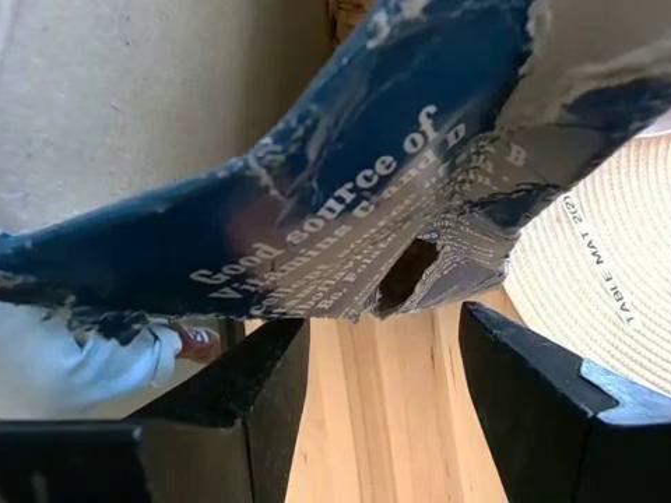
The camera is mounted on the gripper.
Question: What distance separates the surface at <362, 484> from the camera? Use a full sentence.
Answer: The camera is separated from the surface at <362, 484> by 31.1 centimeters.

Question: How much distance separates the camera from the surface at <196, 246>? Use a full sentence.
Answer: The surface at <196, 246> has a depth from the camera of 7.6 centimeters.

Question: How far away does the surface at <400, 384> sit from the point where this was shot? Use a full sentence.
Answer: Relative to the camera, the surface at <400, 384> sits at a depth of 31.2 centimeters.

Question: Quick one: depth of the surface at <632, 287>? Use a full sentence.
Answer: The range from the camera to the surface at <632, 287> is 28.6 centimeters.

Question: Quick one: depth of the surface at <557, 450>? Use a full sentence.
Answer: In this image, the depth of the surface at <557, 450> is roughly 6.6 centimeters.

